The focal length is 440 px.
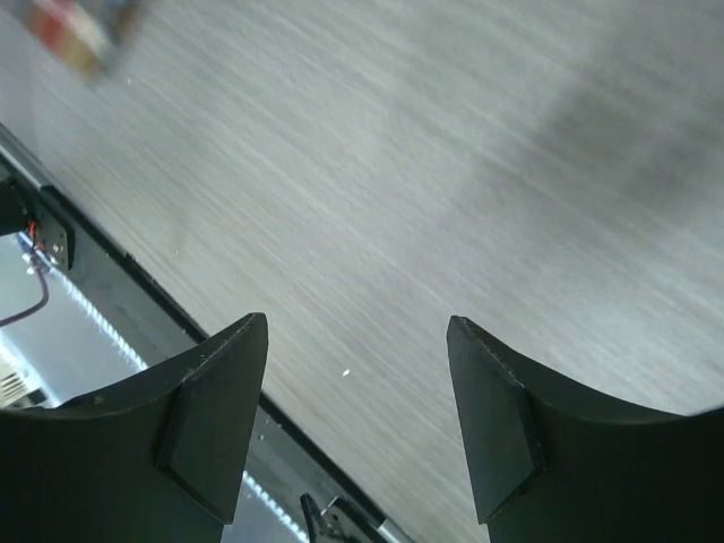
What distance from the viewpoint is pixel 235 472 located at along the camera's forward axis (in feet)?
0.376

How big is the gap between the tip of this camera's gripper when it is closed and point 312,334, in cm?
18.8

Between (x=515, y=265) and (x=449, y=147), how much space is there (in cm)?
6.8

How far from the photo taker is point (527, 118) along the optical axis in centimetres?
19.6

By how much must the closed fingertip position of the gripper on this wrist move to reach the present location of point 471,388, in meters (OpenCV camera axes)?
(0.031, 0.013, -0.032)

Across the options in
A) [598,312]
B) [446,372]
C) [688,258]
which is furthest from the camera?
[446,372]

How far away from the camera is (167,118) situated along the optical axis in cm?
33.6

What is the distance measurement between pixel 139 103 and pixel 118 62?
1.38 inches

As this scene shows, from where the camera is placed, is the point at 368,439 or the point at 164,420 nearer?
the point at 164,420

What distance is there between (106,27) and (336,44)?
0.221 m

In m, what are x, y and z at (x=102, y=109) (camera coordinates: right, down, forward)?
(-0.228, -0.141, 0.382)

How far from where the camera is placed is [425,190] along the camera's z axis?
237mm

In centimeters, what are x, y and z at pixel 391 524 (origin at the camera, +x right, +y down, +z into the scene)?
(2.3, 21.0, 36.5)

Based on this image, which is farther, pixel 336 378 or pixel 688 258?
pixel 336 378

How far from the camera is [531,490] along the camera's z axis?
3.01 inches

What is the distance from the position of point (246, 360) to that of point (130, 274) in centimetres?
40.3

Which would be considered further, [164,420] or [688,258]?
[688,258]

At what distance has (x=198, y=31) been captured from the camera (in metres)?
0.287

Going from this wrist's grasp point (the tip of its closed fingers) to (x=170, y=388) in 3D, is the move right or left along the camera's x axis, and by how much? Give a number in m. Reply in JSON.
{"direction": "left", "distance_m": 0.033}

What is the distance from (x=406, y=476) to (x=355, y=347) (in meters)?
0.110

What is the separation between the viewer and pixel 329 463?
386 millimetres

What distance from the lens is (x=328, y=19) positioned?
0.233 metres

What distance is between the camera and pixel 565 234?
205 millimetres

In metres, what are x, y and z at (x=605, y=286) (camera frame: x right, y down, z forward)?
(0.112, 0.007, 0.203)

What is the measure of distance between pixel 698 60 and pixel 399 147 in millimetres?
128

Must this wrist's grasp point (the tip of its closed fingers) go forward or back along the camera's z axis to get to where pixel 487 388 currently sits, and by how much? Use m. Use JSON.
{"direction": "back", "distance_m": 0.047}

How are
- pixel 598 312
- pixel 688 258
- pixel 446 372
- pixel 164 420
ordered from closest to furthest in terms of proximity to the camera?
1. pixel 164 420
2. pixel 688 258
3. pixel 598 312
4. pixel 446 372
